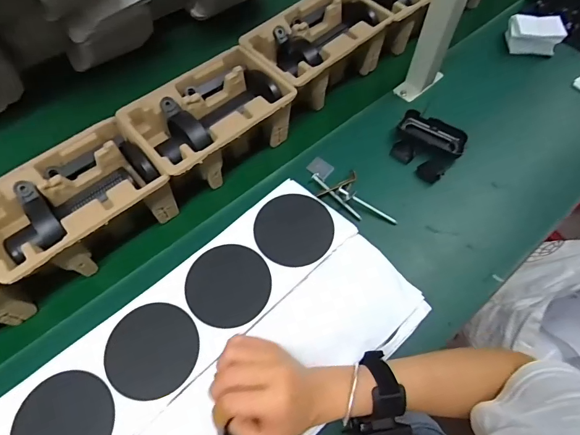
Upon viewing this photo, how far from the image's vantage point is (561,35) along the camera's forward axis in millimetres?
668

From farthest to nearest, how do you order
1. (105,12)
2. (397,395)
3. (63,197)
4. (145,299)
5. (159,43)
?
(159,43)
(105,12)
(63,197)
(145,299)
(397,395)

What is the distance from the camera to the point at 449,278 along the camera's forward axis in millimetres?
529

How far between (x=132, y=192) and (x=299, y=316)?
0.258 m

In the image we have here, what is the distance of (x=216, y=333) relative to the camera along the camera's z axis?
0.406 meters

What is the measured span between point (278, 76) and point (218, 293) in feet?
1.102

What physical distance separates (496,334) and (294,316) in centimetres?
41.9

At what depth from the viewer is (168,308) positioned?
1.362 feet

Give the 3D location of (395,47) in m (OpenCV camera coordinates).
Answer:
(0.199, -0.322, 0.719)

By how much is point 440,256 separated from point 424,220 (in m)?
0.055

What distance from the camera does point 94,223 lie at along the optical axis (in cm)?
46.1

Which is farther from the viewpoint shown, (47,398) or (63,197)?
(63,197)

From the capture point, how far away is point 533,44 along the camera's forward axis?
68.8 cm

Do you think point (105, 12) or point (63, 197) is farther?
point (105, 12)

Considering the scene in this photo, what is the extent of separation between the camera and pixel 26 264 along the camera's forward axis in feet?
1.437

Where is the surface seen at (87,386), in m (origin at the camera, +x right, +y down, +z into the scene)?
(-0.200, 0.167, 0.376)

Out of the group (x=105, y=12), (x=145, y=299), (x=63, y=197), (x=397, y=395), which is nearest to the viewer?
(x=397, y=395)

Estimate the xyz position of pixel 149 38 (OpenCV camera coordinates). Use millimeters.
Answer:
(-274, -350, 741)

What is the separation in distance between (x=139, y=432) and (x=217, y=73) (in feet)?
1.579

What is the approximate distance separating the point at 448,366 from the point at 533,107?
1.773 feet

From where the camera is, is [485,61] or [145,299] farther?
[485,61]

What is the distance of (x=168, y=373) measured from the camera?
15.33 inches

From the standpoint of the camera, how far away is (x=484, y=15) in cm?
89.7
